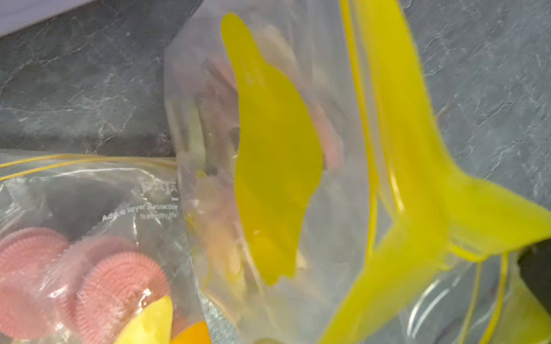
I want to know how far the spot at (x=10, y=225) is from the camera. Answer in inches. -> Roughly 7.9 inches.
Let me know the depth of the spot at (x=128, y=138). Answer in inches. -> That's 9.2 inches.
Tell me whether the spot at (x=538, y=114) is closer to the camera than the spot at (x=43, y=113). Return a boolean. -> false
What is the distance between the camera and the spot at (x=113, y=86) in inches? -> Estimated at 9.0 inches.
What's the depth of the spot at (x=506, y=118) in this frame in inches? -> The camera is 14.2 inches from the spot at (x=506, y=118).
